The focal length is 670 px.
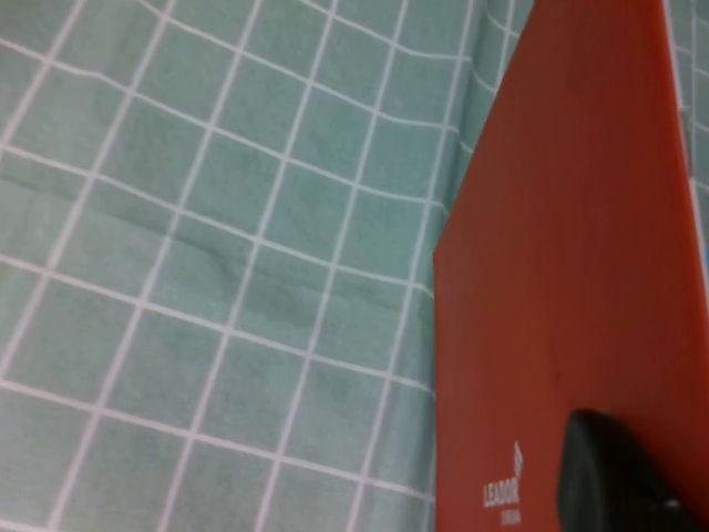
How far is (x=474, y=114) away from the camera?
1.473ft

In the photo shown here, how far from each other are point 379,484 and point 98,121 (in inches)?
9.14

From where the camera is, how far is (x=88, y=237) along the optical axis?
12.68 inches

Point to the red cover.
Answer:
(576, 288)

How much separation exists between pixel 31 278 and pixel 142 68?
131 millimetres

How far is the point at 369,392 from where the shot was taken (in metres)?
0.346

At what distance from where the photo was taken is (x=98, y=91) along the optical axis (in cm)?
35.1

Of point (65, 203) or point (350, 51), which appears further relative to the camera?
point (350, 51)

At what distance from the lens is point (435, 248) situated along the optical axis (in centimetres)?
38.1

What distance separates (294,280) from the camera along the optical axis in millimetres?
354

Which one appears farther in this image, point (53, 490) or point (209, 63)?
point (209, 63)

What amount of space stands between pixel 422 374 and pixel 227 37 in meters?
0.224

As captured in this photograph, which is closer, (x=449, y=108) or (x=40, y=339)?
(x=40, y=339)

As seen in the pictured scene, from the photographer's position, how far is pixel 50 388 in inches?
11.67

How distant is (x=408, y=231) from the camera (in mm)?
394

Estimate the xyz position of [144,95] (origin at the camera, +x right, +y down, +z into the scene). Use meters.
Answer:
(-0.108, -0.096, 0.360)

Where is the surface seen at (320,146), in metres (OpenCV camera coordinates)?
(-0.015, -0.075, 0.390)

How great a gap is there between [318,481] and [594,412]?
22.9cm
